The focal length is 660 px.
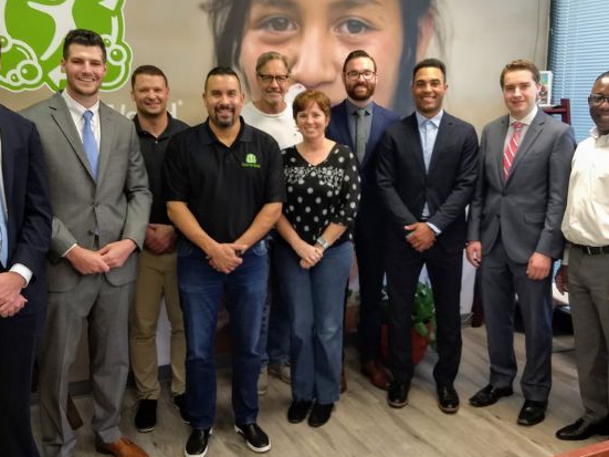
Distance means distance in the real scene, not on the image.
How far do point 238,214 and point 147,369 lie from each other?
101cm

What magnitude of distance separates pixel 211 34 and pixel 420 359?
7.12 feet

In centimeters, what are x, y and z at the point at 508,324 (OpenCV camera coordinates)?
(105, 49, 335)

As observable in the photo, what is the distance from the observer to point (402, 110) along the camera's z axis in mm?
4243

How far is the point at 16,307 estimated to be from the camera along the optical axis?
223cm

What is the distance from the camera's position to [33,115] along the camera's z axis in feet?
8.14

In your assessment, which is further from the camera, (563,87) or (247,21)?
(563,87)

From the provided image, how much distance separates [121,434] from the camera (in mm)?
2951

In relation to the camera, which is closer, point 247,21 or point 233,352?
point 233,352

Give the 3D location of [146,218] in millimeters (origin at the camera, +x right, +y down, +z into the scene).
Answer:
(-655, -41, 2734)

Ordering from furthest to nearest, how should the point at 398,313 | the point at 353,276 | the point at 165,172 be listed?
the point at 353,276 → the point at 398,313 → the point at 165,172

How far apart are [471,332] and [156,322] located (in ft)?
7.64

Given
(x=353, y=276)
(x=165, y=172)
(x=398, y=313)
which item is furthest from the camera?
(x=353, y=276)

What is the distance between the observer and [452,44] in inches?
172

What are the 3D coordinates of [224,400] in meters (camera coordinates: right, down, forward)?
(-0.42, 0.89, 3.44)

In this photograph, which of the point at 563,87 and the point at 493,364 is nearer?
the point at 493,364

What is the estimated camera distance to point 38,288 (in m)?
2.35

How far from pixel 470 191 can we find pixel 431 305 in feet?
2.69

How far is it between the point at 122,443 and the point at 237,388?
1.76ft

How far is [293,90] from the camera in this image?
3847mm

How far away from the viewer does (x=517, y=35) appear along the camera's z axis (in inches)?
181

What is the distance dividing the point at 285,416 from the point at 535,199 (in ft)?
5.22

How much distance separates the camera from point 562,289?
3.15 m
